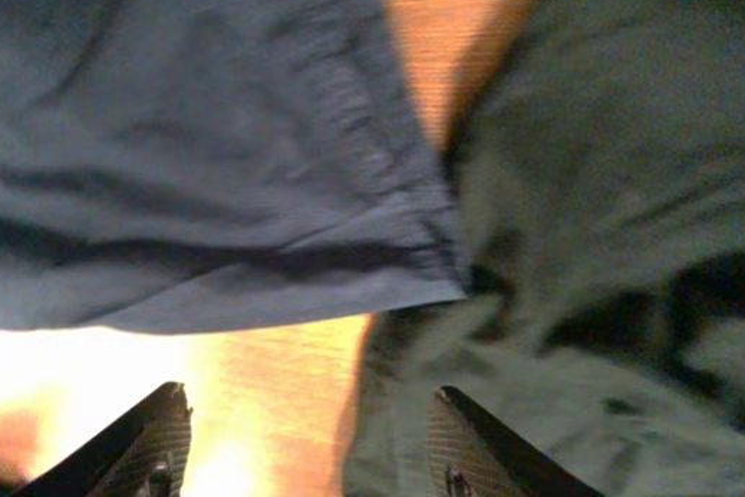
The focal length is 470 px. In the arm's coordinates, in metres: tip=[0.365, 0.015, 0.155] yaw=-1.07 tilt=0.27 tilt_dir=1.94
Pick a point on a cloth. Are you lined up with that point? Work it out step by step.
Cloth: at (603, 344)
Where the gripper would land: (390, 192)
Error right in the picture ≈ 0.104 m
Error up in the picture ≈ -0.057 m
Picture right, in the arm's axes = (cos(yaw), sin(yaw)) = (cos(-1.07), sin(-1.07)) = (0.480, -0.877)
Picture up, in the arm's axes = (-sin(yaw), cos(yaw)) = (0.877, 0.480)
Move = error right × picture right + error up × picture up = 0.104 × (0.480, -0.877) + (-0.057) × (0.877, 0.480) = (0.000, -0.119) m
New position = tip + move = (0.365, 0.015) + (0.000, -0.119) = (0.365, -0.104) m
Distance to move = √(0.000² + (-0.119)²) = 0.119 m
Lined up (within 0.02 m)? 0.119 ≥ 0.02, so no
